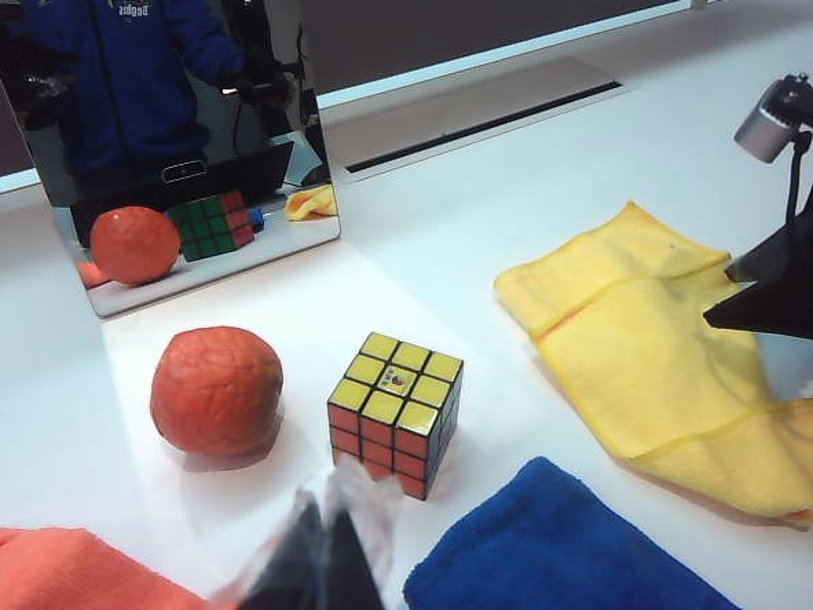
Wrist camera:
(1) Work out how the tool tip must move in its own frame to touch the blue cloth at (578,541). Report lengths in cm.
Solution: 10.1 centimetres right, 17.6 centimetres down, 14.0 centimetres forward.
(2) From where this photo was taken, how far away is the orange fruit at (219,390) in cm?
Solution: 31.8 centimetres.
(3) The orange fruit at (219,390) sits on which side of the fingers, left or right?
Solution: Left.
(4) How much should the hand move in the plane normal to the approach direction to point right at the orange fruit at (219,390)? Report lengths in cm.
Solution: 7.6 centimetres left, 12.3 centimetres down.
